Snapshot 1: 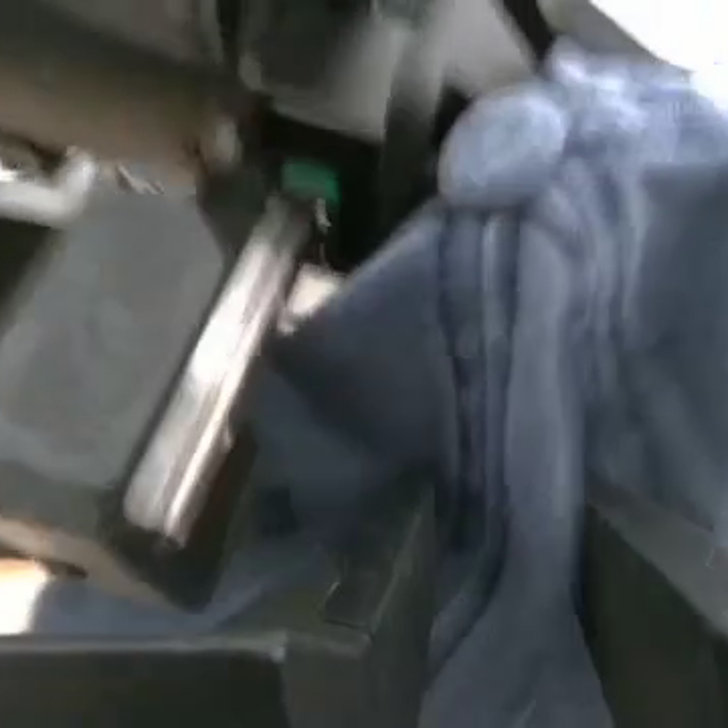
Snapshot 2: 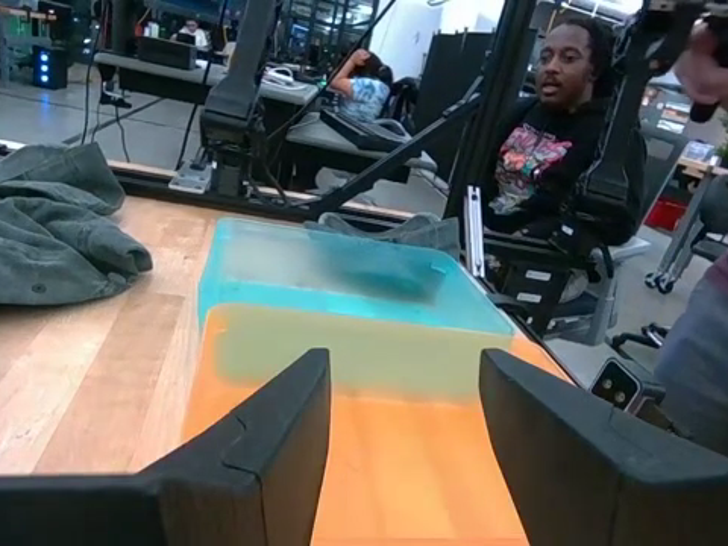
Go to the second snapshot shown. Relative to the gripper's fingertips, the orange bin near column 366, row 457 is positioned 0.003 meters to the left, 0.175 meters down and 0.177 meters forward.
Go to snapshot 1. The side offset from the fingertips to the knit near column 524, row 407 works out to 0.003 meters to the right.
